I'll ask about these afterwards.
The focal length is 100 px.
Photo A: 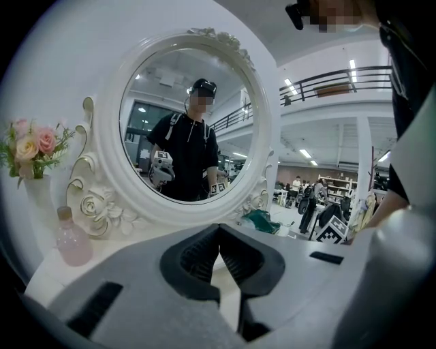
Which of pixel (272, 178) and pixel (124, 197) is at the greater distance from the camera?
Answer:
Pixel (272, 178).
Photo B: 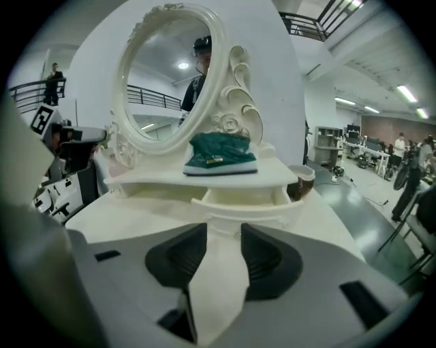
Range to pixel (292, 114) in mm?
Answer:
244 millimeters.
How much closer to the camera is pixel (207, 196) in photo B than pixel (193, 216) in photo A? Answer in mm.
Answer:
65 millimeters.
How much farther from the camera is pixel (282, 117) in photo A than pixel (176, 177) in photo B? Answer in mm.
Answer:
2089 millimeters.
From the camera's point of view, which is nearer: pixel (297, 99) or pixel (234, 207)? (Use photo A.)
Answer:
Pixel (234, 207).
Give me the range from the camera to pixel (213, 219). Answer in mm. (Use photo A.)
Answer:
283 millimeters.
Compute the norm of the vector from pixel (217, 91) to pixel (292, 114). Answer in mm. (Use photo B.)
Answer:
225 millimeters.
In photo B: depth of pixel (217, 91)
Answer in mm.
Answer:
224 millimeters.
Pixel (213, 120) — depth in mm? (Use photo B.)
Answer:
264 millimeters.
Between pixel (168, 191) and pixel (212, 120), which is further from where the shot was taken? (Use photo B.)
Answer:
Pixel (168, 191).
